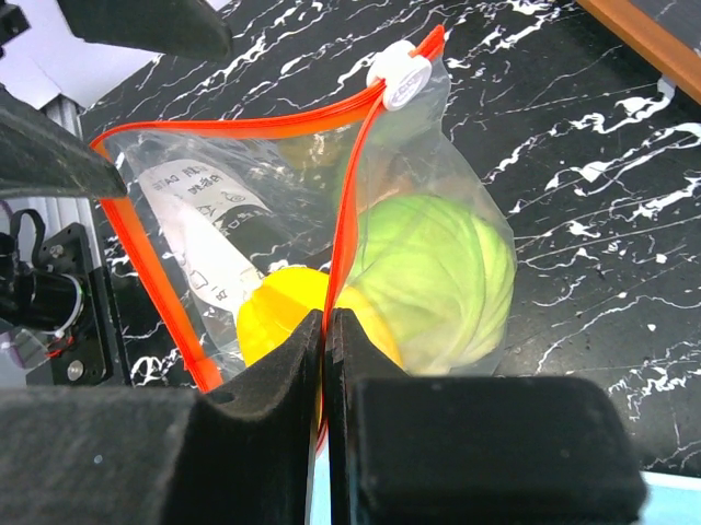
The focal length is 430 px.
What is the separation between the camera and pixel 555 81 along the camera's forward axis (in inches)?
13.96

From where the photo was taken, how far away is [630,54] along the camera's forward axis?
34.0 cm

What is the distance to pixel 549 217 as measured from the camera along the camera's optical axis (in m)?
0.327

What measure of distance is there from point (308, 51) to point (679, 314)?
1.345 ft

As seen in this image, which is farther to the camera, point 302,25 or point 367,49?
point 302,25

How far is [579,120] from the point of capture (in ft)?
1.111

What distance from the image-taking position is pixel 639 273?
29.6 cm

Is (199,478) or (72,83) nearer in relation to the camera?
(199,478)

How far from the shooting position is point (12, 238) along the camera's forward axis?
1.292 feet

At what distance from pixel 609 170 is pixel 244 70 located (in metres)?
0.383

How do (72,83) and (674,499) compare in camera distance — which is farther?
(72,83)

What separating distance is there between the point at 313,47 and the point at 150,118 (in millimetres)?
218

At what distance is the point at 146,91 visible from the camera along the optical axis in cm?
53.3

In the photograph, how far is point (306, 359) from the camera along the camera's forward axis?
0.095 metres

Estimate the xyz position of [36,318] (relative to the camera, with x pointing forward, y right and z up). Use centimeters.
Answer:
(41.6, -30.7, -5.1)

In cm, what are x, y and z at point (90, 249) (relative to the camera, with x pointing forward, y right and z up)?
(48.9, -29.9, 1.9)

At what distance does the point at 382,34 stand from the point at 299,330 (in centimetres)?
40.3
